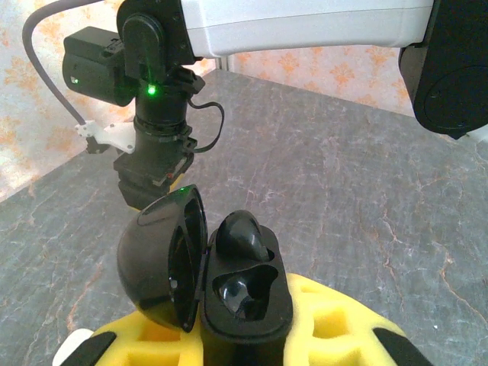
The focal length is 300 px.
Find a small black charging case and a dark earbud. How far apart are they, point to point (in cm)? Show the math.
Small black charging case: at (173, 271), depth ≈ 6.1 cm
Dark earbud: at (239, 235), depth ≈ 7.7 cm
Gap in the image plane ≈ 1.4 cm
Depth gap = 7.7 - 6.1 = 1.6 cm
Total distance = √(gap in the image plane² + depth gap²) = √(1.4² + 1.6²) = 2.1 cm
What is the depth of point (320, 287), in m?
0.08
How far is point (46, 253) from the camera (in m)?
0.41
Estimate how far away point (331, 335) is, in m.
0.07
